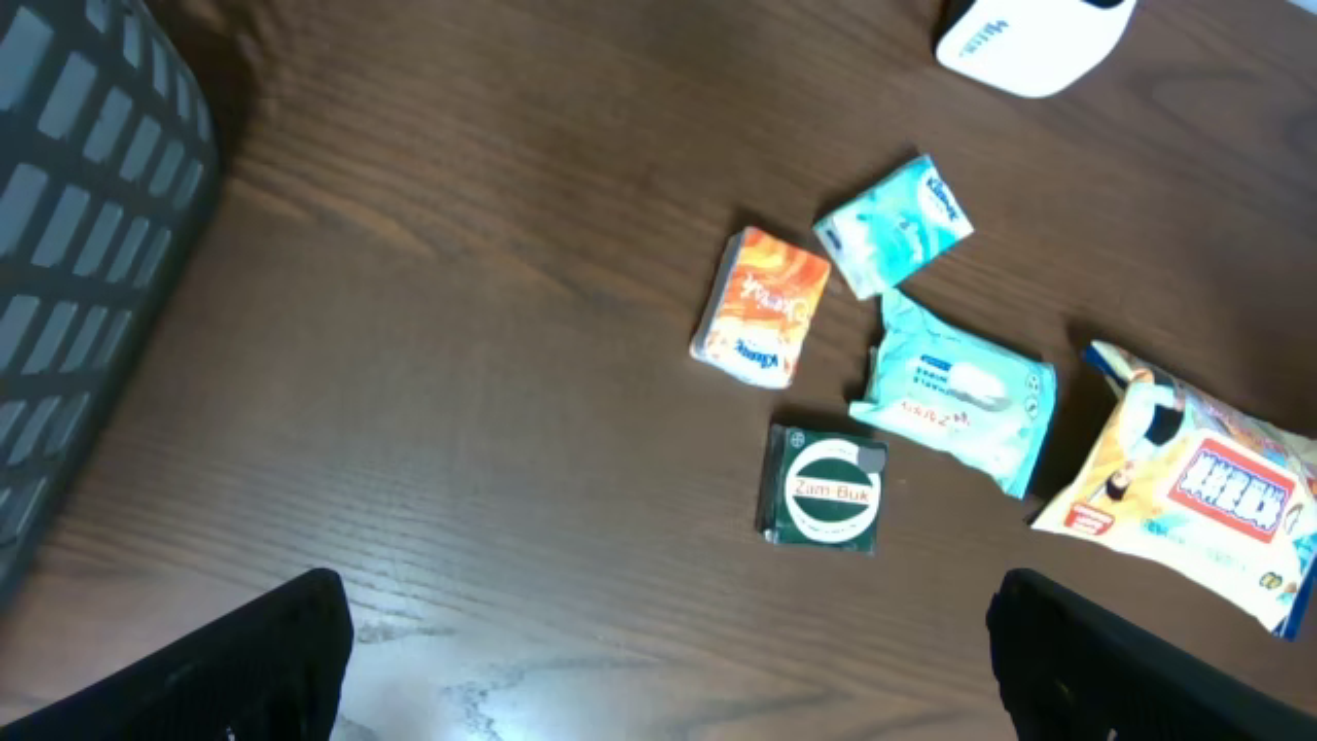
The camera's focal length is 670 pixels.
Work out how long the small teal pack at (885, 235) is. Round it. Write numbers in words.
Eight centimetres
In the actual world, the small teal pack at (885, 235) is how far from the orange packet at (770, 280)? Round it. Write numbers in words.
Seven centimetres
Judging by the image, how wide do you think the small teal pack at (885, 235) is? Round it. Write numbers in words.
Five centimetres
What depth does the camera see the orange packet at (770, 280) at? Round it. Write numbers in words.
Thirty-five centimetres
